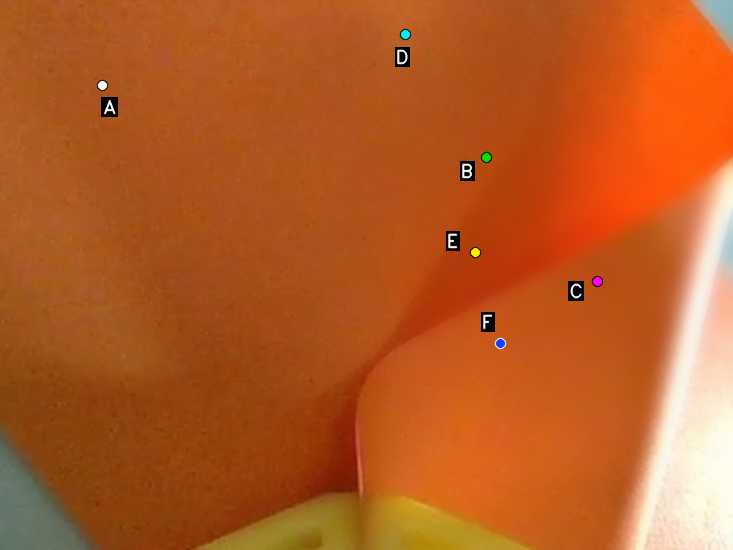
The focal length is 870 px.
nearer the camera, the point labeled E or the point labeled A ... The point labeled A
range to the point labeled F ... 0.11 m
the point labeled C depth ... 0.12 m
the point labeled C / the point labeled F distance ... 0.02 m
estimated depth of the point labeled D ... 0.10 m
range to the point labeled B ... 0.10 m
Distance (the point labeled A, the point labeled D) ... 0.04 m
